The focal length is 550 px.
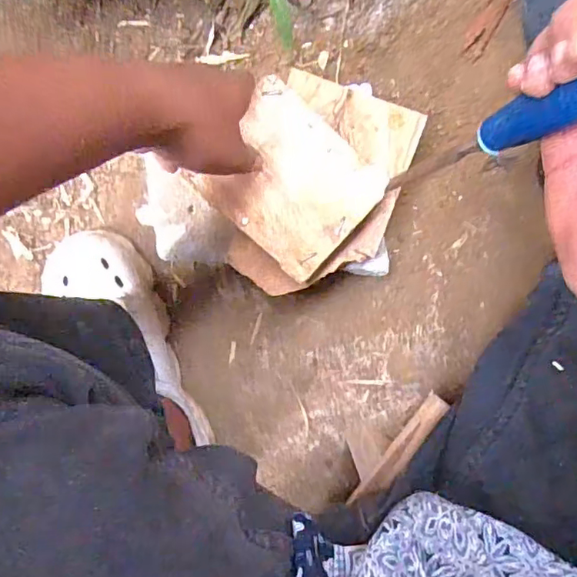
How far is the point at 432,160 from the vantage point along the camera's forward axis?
15.65 inches

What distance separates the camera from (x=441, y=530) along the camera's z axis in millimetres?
291

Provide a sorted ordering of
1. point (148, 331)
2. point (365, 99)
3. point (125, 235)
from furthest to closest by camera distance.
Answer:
point (125, 235), point (148, 331), point (365, 99)

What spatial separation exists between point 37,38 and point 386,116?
13.78 inches

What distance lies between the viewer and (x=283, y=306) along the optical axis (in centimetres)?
57.8

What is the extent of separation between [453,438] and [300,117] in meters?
0.261

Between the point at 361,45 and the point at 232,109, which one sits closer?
the point at 232,109

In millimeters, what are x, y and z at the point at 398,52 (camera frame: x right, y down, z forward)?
(103, -222, 520)

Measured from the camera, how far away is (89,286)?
504mm

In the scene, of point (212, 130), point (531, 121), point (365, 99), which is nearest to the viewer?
point (531, 121)

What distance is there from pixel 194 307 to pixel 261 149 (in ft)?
0.685

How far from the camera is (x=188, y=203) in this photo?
0.487 meters

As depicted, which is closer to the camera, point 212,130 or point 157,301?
point 212,130

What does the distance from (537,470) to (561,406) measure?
0.043 m

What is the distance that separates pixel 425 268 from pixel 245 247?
213 millimetres

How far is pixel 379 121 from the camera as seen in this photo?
45.7cm

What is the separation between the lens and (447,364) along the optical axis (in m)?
0.598

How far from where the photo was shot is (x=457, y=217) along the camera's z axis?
0.567 meters

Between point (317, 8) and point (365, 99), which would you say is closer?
point (365, 99)

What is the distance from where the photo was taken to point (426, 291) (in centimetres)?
58.3

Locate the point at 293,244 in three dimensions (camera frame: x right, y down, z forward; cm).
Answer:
(0.4, -3.5, 43.4)

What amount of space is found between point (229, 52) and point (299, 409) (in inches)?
14.73

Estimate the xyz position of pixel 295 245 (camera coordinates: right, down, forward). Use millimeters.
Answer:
(6, -34, 434)
